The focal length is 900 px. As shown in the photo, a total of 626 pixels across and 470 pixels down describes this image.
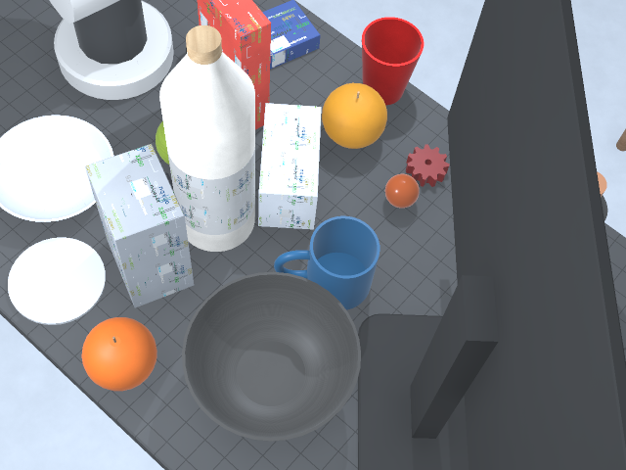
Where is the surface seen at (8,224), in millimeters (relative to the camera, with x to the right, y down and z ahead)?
(-343, -12, 1025)

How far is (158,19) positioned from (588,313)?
787 millimetres

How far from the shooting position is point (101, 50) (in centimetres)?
107.4

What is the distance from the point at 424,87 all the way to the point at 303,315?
127.5 cm

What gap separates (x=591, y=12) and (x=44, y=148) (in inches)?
64.92

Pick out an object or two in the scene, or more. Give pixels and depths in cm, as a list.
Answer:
- ball [402,191]: 103.3 cm
- cup [390,49]: 112.1 cm
- gear [427,165]: 107.5 cm
- bottle [211,142]: 83.1 cm

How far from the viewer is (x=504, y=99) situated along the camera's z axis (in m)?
0.710

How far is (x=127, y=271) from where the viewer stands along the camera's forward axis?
908mm

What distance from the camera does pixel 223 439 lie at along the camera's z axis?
92.3 centimetres

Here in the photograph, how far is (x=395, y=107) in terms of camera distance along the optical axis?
1133 mm

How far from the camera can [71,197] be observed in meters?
1.041

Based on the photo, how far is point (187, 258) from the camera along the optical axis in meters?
0.940

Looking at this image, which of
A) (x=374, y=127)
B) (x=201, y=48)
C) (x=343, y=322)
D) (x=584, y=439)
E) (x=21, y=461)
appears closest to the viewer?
(x=584, y=439)

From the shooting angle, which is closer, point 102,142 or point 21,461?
point 102,142

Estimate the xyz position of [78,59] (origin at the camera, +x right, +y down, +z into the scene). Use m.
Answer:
(-0.282, -0.212, 1.096)

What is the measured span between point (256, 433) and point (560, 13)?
0.512 m

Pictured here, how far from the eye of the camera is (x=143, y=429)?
0.924m

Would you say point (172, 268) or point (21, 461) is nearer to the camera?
point (172, 268)
